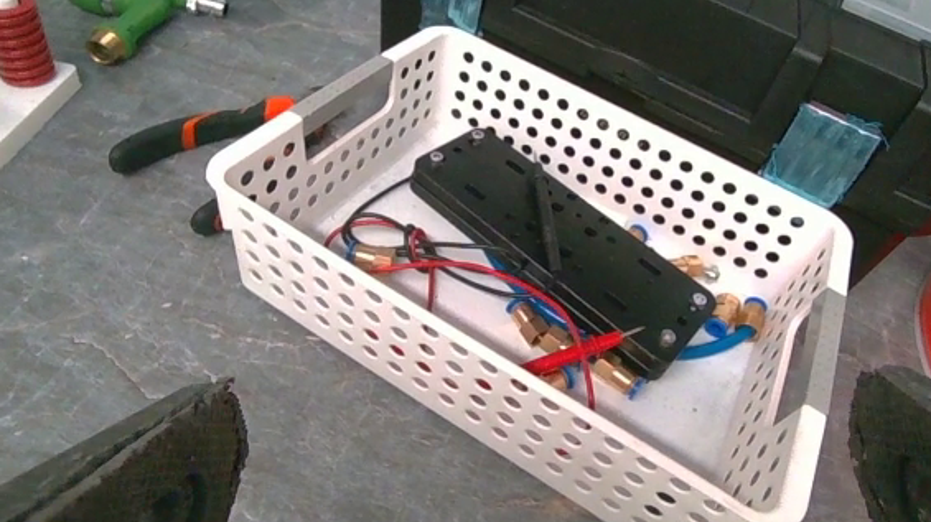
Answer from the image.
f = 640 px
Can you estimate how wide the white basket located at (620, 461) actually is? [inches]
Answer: 11.4
